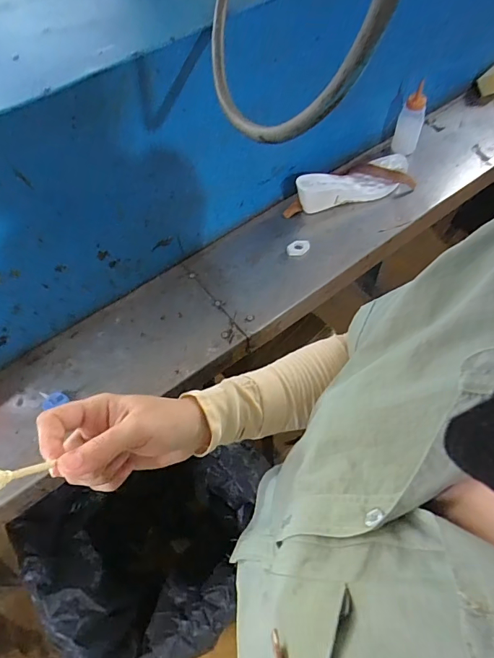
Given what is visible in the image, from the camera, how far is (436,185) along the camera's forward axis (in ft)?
2.804

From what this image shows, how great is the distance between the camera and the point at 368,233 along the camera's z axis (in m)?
0.808

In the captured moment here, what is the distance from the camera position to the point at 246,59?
0.642m

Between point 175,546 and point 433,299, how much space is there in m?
1.149

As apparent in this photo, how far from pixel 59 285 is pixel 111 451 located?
1.429 ft

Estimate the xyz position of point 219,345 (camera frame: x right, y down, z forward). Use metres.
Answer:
(-0.046, 0.028, 0.696)

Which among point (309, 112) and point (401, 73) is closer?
point (309, 112)

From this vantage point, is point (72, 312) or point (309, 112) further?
point (72, 312)

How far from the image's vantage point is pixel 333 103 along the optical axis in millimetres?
316

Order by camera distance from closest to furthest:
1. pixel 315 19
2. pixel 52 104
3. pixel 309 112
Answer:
pixel 309 112, pixel 52 104, pixel 315 19

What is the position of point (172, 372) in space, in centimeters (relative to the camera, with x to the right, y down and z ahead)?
(-11.8, 7.0, 67.8)

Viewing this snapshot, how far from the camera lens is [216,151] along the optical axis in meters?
0.690

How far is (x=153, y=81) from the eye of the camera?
519 millimetres

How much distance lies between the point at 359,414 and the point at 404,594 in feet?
0.343

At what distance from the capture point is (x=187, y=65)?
1.762 feet

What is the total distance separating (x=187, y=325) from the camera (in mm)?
720

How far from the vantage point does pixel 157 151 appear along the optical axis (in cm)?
61.3

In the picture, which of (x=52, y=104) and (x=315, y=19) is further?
(x=315, y=19)

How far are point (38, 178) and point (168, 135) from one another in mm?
192

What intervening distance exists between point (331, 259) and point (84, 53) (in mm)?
489

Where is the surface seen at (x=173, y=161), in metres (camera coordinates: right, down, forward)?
(-0.111, -0.254, 0.645)

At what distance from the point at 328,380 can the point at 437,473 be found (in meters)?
0.194

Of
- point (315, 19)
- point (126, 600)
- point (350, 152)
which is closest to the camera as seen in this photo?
point (315, 19)
